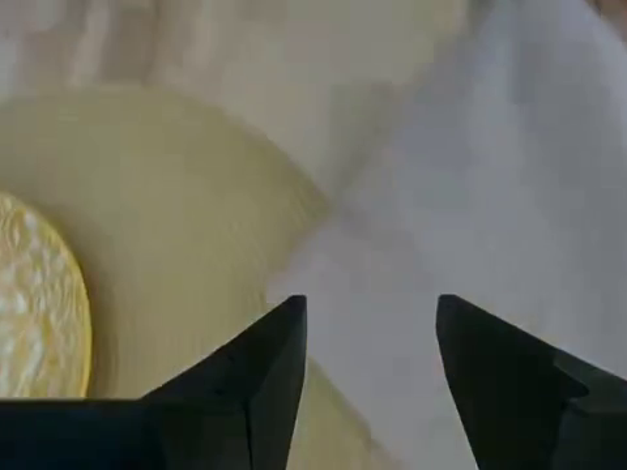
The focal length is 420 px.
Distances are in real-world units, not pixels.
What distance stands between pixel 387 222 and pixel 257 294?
81 mm

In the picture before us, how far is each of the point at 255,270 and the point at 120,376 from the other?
0.088 meters

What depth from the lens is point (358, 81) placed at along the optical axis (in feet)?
0.888

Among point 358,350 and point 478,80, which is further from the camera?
point 478,80

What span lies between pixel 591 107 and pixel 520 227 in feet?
0.304

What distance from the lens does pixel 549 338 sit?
0.205 m

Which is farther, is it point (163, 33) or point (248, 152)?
point (163, 33)

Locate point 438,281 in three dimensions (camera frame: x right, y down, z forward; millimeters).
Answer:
(66, 25, 221)

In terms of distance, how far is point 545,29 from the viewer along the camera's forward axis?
0.269m

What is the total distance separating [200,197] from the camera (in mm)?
253

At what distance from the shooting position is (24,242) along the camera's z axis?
0.237m

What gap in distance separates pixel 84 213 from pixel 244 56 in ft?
0.472

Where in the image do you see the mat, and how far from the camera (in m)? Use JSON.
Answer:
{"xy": [184, 223], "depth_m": 0.248}

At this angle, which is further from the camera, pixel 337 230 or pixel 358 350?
pixel 337 230

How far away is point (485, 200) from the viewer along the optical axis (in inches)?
9.19

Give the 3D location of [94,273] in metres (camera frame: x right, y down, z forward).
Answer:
(-0.124, 0.022, 0.243)

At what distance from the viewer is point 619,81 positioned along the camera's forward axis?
0.250 m

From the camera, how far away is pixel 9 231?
240 mm
